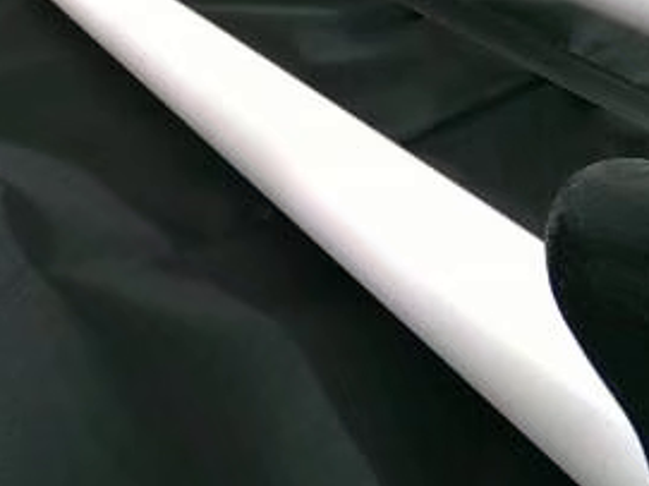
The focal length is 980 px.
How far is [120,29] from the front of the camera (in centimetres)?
29.1

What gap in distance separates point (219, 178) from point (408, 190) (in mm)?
61

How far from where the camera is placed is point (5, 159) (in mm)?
263

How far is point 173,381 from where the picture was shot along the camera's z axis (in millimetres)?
206

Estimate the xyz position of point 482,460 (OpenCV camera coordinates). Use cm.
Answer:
(2.9, 4.1, 19.5)

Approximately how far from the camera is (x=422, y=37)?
0.353 meters

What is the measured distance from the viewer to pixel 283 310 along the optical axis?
0.223 m

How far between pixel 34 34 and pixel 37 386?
0.562ft

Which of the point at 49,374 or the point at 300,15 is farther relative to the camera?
the point at 300,15

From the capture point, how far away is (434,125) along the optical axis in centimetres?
30.3

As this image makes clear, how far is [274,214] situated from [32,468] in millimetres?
93

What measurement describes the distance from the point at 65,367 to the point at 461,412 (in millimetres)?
82

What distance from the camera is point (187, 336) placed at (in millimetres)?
216

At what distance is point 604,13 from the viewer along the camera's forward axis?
0.324m

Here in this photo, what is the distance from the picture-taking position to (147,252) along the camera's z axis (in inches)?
9.28

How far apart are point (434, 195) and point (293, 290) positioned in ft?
0.128

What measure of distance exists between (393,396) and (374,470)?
0.018 m

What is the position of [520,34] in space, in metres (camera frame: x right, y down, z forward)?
(0.069, -0.075, 0.352)

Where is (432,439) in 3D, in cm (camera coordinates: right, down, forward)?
(2.0, 3.8, 19.9)
